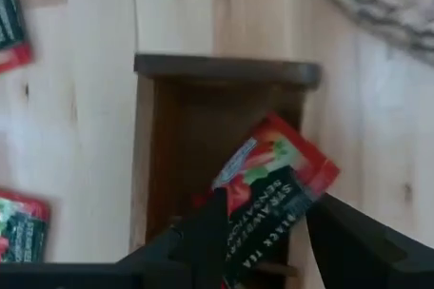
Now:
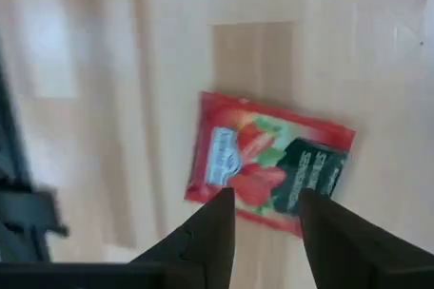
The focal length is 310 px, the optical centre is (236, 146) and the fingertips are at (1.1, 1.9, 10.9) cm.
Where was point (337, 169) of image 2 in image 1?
[42, 234]
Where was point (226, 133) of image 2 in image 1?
out of view
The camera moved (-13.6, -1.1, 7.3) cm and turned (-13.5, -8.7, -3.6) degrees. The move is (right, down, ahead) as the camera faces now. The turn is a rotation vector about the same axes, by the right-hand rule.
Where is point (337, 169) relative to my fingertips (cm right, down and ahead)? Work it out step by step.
Same point in image 1: (42, 234)
Lens distortion: small
With the camera's turn undone = (42, 234) rotated by (13.5, 8.7, 3.6) degrees = (105, 145)
Parallax in x = 105 - 337 = -232 px
Pixels from centre = 105 - 236 = -131 px
Depth = (focal length * move right - pixels from centre * move ahead) / parallax = (310 * (-13.6) - (-131) * 7.3) / (-232) = (-4216 - (-956.3)) / (-232) = -3259.7 / (-232) = 14.1 cm
Right of the camera = (x - centre x) * depth / focal length = (337 - 236) * 14.1 / 310 = 4.6 cm
Down from the camera = (y - centre y) * depth / focal length = (169 - 146) * 14.1 / 310 = 1.0 cm
Offset = (right, down, depth) - fingertips = (4.6, 1.0, 14.1) - (1.1, 1.9, 10.9) = (3.5, -0.9, 3.2) cm
Between the fingers? no
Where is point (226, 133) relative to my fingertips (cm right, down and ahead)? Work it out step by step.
Same point in image 1: out of view, so can't triangulate
Estimated depth: about 14.7 cm
Right of the camera = (x - centre x) * depth / focal length = (226 - 236) * 14.7 / 310 = -0.5 cm
Down from the camera = (y - centre y) * depth / focal length = (133 - 146) * 14.7 / 310 = -0.6 cm
Offset = (right, down, depth) - fingertips = (-0.5, -0.6, 14.7) - (1.1, 1.9, 10.9) = (-1.6, -2.5, 3.8) cm
Between the fingers? no
